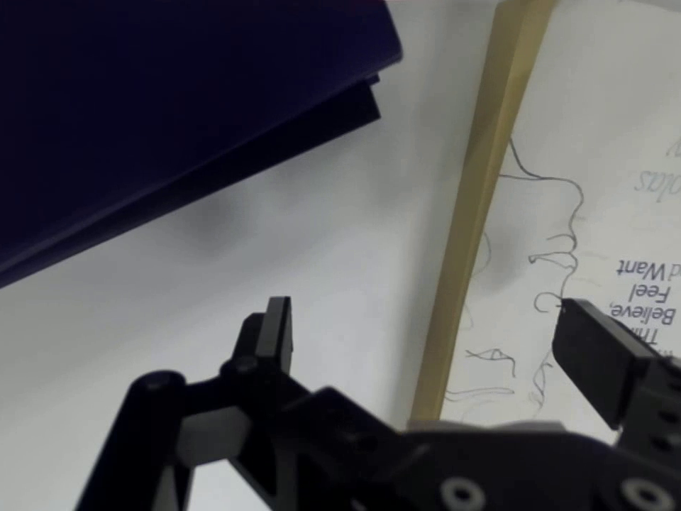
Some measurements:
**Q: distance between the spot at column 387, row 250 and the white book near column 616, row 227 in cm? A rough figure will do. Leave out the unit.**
9

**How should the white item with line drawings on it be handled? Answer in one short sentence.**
Grip it gently by its edges so the printed face isn't creased or scratched.

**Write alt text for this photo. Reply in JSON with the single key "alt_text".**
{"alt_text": "A black gripper above a white surface, with a dark blue object at the upper left and a white item with line drawings and upside-down text on the right."}

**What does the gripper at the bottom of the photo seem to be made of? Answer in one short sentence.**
It seems to be made of black plastic, held together with fasteners.

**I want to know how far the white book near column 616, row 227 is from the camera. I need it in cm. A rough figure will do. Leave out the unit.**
19

